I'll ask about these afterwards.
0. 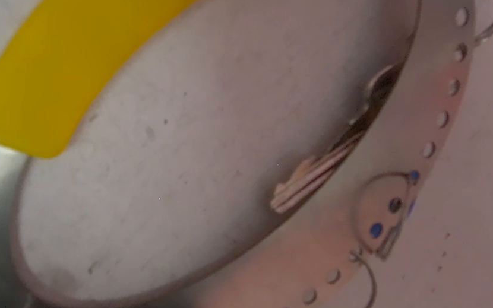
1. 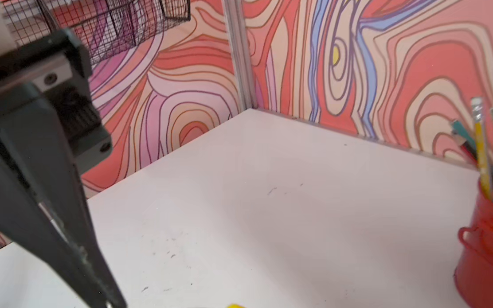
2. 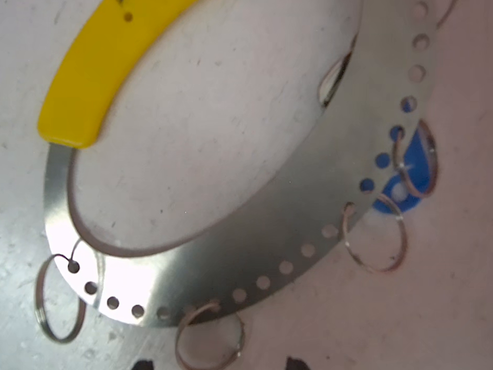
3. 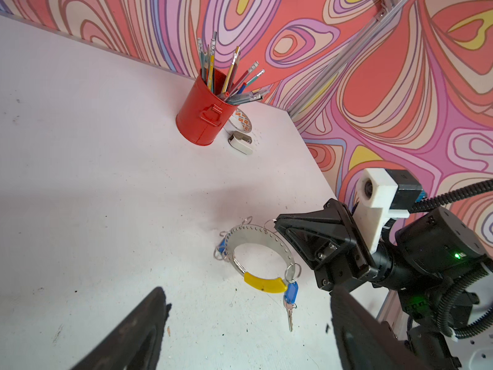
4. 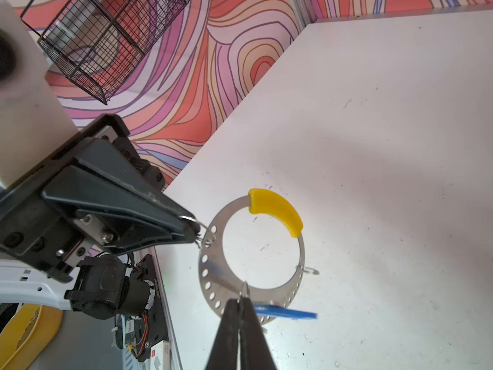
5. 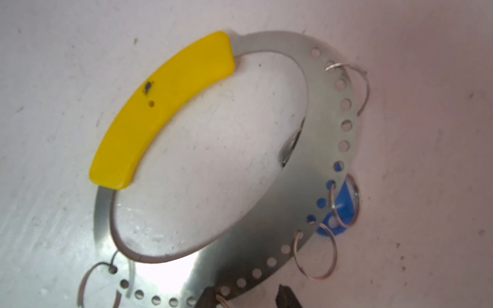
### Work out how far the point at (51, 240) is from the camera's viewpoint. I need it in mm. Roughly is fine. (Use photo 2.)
106 mm

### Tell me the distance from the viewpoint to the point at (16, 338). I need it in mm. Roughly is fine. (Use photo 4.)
611 mm

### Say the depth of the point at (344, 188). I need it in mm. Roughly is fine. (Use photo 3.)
803 mm

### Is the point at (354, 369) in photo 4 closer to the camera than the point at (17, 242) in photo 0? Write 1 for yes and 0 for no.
0

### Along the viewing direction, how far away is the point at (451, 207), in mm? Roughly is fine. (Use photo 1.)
451 mm

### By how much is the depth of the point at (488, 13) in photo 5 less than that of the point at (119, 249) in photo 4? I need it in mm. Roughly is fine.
32 mm

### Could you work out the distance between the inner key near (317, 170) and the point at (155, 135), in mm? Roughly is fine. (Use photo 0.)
44 mm

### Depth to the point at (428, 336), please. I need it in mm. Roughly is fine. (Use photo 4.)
215 mm

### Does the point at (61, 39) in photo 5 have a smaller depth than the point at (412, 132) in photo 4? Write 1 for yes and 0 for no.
1

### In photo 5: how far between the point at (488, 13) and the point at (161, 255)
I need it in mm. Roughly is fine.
188 mm

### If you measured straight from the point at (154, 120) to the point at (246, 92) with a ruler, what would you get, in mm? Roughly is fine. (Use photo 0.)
23 mm

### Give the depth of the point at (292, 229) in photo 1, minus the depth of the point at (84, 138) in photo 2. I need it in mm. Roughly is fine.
352 mm

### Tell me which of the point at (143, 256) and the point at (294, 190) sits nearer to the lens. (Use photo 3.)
the point at (143, 256)

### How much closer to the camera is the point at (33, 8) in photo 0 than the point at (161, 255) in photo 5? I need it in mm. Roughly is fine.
34 mm

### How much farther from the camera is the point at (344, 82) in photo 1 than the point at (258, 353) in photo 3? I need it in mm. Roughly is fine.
348 mm

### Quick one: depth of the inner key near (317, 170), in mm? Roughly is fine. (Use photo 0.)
106 mm

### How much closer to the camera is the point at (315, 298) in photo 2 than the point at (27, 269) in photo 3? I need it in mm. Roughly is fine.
92 mm

